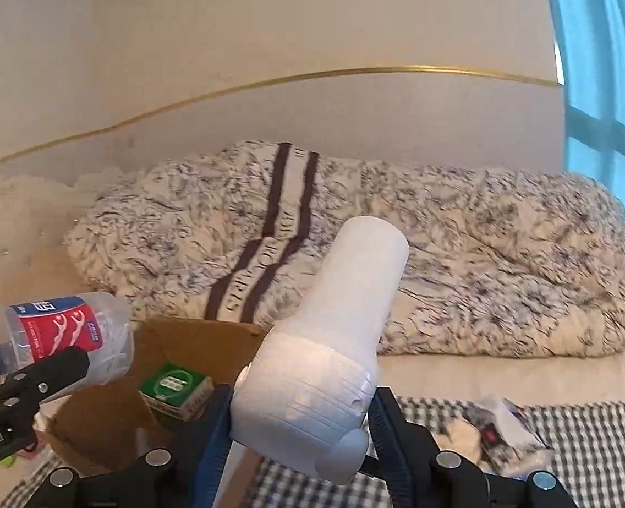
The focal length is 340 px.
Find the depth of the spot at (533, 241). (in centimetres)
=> 63.9 centimetres
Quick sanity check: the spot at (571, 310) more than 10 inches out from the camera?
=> Yes
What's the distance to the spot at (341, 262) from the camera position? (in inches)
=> 4.9 inches
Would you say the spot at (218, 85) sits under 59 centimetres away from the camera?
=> No
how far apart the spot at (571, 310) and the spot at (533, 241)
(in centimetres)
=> 19.7 centimetres
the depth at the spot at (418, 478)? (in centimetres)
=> 6.4 centimetres
